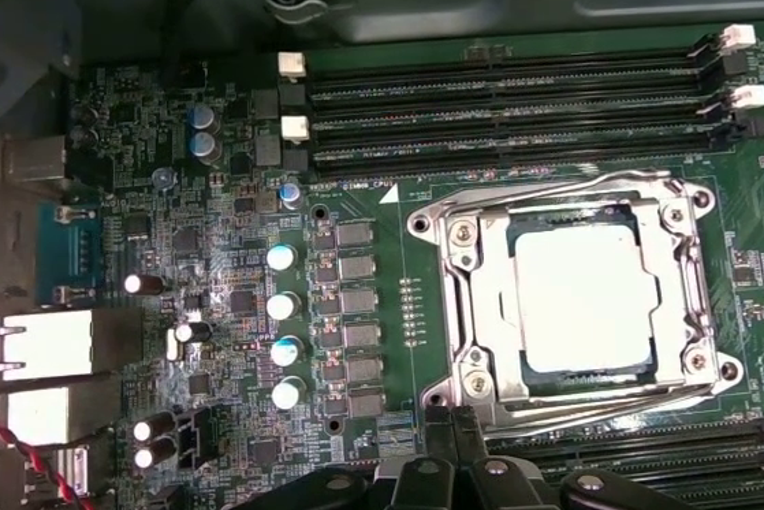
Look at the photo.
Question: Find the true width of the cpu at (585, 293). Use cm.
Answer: It's about 4.5 cm across.

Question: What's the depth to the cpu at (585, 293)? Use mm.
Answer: Looks like 167 mm.

